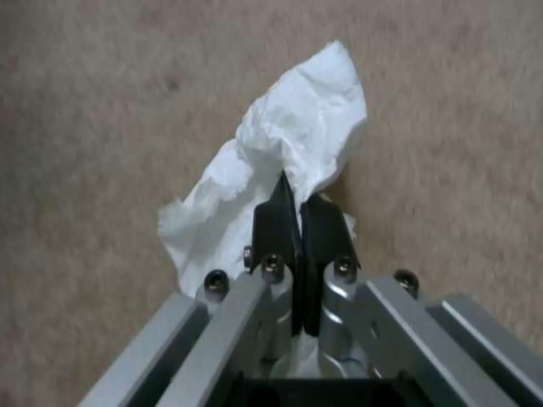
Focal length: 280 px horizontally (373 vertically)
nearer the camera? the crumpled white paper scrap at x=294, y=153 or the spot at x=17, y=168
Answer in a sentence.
The crumpled white paper scrap at x=294, y=153 is nearer.

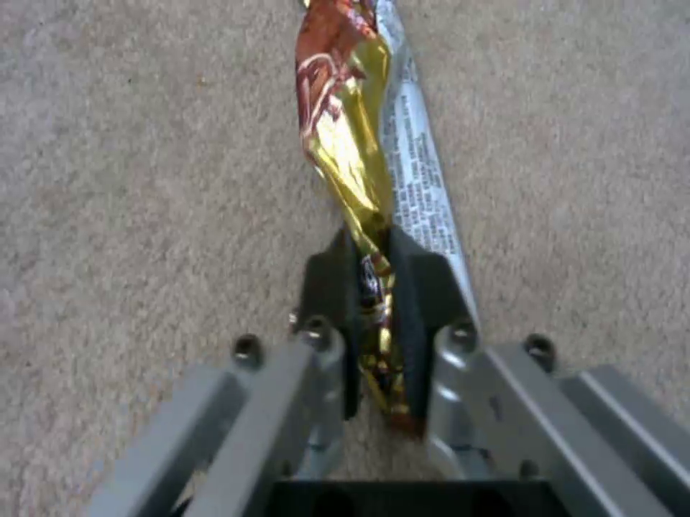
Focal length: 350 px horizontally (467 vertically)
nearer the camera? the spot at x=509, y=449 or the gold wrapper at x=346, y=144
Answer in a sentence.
The spot at x=509, y=449 is nearer.

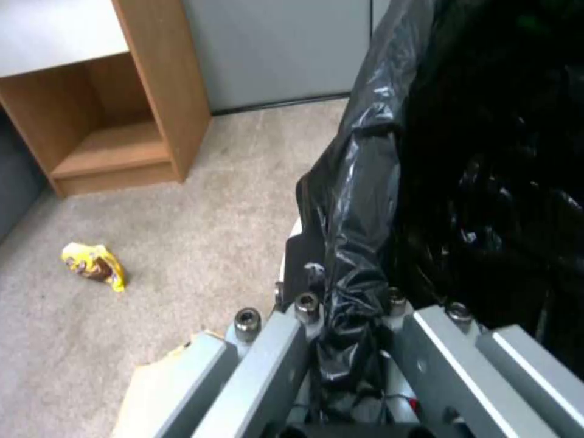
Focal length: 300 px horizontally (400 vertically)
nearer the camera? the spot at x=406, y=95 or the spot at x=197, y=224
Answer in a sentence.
The spot at x=406, y=95 is nearer.

